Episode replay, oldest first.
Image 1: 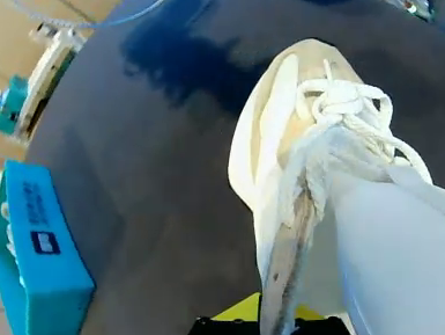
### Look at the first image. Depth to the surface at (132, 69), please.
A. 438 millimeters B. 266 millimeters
A. 438 millimeters

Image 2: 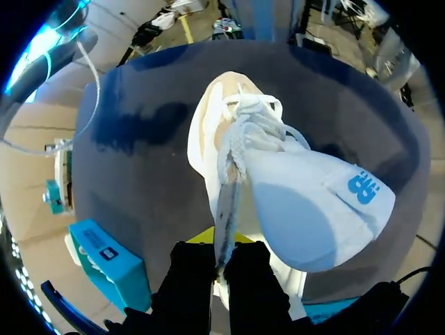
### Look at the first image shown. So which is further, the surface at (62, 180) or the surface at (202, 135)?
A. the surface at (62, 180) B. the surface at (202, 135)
A. the surface at (62, 180)

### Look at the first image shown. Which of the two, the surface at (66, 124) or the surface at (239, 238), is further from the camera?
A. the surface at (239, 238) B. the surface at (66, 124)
B. the surface at (66, 124)

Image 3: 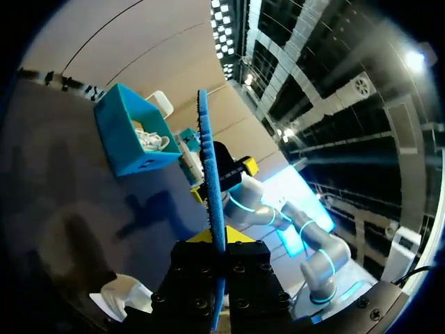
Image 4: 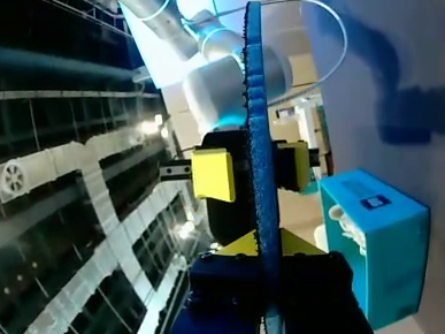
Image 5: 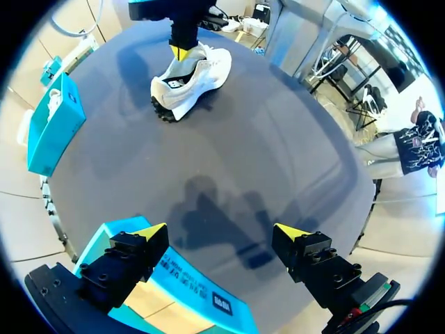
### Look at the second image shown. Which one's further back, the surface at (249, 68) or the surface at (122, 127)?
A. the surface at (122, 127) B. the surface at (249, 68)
A. the surface at (122, 127)

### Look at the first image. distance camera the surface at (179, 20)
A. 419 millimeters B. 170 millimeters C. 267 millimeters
A. 419 millimeters

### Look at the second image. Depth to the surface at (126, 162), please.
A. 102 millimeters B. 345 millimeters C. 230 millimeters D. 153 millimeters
B. 345 millimeters

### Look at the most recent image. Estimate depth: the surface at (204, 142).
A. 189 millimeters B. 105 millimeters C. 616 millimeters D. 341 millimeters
D. 341 millimeters

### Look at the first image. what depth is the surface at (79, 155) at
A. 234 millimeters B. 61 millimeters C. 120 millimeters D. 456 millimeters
D. 456 millimeters

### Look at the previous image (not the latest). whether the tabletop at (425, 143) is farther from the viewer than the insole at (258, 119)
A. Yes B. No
A. Yes

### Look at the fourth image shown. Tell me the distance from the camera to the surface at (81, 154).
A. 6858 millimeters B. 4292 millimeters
B. 4292 millimeters

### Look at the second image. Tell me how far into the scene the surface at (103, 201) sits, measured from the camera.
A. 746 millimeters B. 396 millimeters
B. 396 millimeters

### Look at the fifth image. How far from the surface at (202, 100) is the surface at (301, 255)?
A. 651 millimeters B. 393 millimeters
B. 393 millimeters

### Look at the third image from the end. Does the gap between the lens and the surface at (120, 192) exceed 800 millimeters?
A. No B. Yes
A. No

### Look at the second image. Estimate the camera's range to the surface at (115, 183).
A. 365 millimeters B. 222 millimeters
A. 365 millimeters

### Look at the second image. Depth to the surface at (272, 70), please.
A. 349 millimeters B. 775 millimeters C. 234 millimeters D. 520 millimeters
C. 234 millimeters

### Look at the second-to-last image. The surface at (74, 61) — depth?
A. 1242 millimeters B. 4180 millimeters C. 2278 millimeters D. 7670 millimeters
B. 4180 millimeters

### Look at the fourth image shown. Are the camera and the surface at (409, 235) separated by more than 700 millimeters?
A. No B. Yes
A. No

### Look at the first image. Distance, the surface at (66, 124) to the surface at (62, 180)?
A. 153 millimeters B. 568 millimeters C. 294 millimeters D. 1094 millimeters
A. 153 millimeters

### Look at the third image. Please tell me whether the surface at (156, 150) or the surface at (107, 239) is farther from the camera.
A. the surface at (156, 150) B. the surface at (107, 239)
A. the surface at (156, 150)

